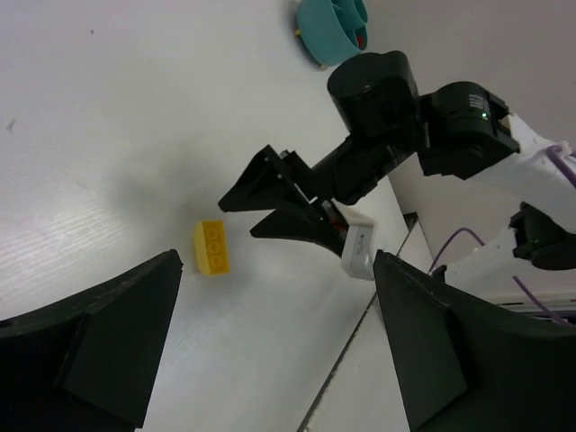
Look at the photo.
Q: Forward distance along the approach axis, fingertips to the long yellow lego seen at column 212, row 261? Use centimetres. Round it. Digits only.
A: 14
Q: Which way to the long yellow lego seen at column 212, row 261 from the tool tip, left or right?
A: left
